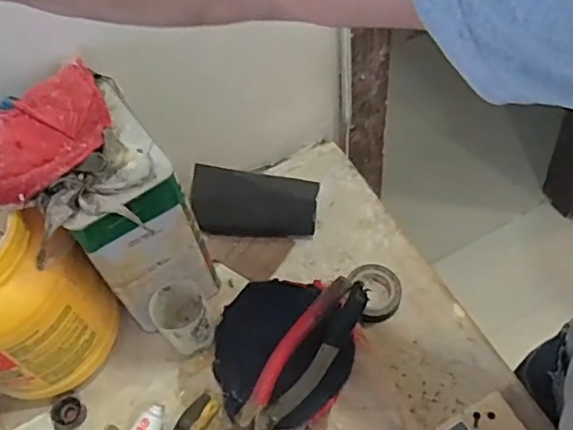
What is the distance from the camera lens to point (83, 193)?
0.52 m

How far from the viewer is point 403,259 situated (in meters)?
0.71

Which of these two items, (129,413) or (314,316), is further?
(129,413)

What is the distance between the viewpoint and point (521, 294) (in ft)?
6.14

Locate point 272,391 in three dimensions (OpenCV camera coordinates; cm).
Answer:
(-1.4, 17.2, 57.9)

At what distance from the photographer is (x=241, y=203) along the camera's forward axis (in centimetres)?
73.4

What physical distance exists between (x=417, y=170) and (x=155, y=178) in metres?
1.50

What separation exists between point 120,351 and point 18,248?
21.1 centimetres

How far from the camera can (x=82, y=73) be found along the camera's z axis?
0.56 m

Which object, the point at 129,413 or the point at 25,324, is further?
the point at 129,413

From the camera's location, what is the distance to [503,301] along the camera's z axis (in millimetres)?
1877

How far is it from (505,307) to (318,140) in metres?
1.26

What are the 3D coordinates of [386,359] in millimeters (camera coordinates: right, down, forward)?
(110, 159, 649)

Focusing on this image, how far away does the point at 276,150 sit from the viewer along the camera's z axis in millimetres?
864

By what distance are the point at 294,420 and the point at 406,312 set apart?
0.608 feet

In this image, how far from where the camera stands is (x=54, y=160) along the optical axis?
0.52 meters

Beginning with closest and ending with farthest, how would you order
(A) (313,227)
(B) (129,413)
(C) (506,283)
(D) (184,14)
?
(D) (184,14) < (B) (129,413) < (A) (313,227) < (C) (506,283)

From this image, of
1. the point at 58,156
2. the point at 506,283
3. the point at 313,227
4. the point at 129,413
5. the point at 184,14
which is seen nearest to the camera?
the point at 184,14

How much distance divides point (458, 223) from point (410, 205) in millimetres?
176

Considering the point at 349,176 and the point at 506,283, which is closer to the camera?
the point at 349,176

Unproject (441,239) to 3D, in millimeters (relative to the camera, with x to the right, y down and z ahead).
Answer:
(532, 85, 2013)

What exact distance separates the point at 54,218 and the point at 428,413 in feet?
1.36

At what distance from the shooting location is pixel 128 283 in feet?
1.95
